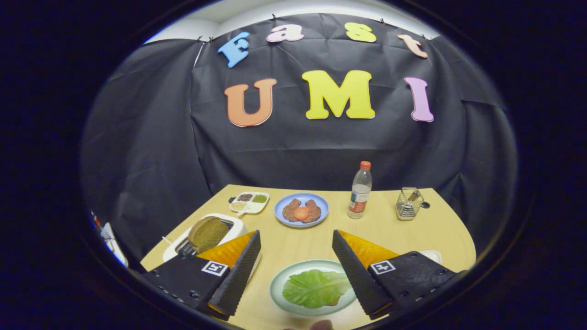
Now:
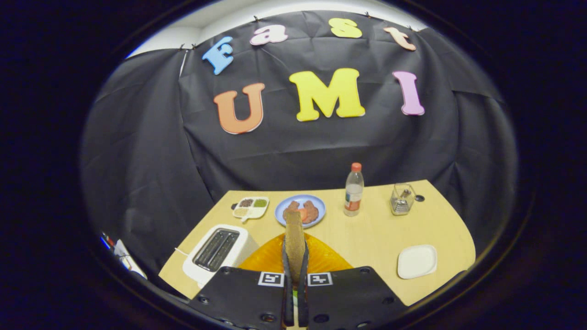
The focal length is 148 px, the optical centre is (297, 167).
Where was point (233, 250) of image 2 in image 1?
[223, 241]
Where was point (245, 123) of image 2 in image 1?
[253, 117]
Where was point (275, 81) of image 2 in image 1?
[288, 78]
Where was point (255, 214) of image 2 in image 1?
[253, 209]
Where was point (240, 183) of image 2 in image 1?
[241, 177]
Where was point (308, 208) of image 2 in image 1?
[310, 207]
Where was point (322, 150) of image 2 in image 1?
[329, 150]
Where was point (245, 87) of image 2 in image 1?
[257, 81]
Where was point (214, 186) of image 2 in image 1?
[214, 179]
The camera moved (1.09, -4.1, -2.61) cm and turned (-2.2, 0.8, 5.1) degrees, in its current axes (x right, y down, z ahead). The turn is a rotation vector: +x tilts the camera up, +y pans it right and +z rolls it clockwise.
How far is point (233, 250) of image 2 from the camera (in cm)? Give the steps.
Same point in image 1: (223, 241)
Lens distortion: too large to triangulate
Depth: about 24.5 cm
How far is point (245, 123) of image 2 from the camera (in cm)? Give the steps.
Same point in image 1: (253, 117)
Lens distortion: too large to triangulate
Depth: about 77.4 cm
